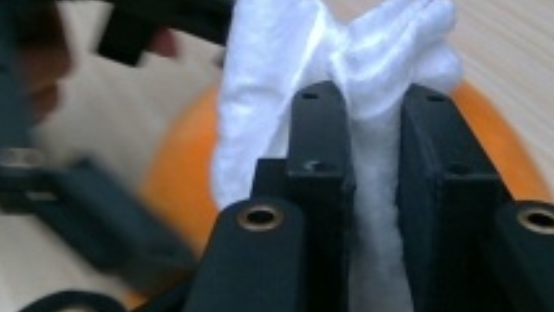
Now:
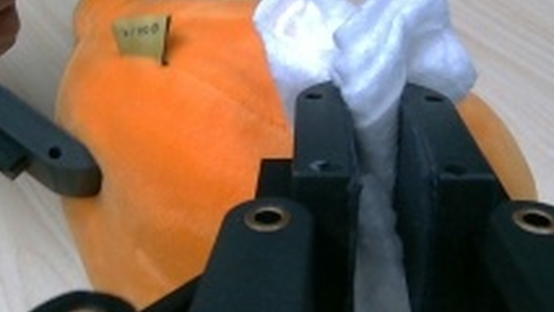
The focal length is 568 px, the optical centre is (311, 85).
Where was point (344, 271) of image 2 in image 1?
on the gripper
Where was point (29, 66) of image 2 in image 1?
[67, 108]
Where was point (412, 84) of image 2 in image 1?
moved
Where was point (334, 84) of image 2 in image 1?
moved
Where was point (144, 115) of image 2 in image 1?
hidden
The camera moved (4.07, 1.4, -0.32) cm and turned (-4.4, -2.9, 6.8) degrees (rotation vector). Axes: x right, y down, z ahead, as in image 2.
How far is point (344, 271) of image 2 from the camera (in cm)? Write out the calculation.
In image 1: it moves with the camera, so can't triangulate
Depth ≈ 7.5 cm
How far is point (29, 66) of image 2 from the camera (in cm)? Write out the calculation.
In image 1: (67, 108)
Lens distortion: small
Without the rotation = (67, 108) rotated by (4.4, 2.9, -6.8) degrees = (103, 91)
Disparity in x = 103 - 29 = 74 px
Pixels from centre = 103 - 311 = -208 px
Depth = (focal length * move right - pixels from centre * move ahead) / disparity = (568 * 4.07 - (-208) * (-0.32)) / 74 = (2311.76 - 66.56) / 74 = 2245.2 / 74 = 30.3 cm
